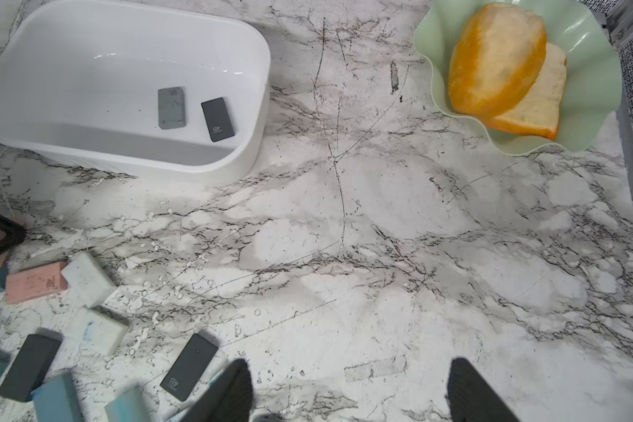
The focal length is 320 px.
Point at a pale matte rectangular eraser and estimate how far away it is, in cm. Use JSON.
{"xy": [83, 273], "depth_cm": 29.3}
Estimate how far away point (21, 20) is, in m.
0.398
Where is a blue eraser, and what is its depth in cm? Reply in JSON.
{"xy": [55, 401], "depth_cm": 26.0}
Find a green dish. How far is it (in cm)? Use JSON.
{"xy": [591, 99], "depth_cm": 34.8}
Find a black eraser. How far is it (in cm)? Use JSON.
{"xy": [193, 359], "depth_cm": 27.8}
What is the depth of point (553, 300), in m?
0.328
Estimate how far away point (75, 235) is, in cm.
31.4
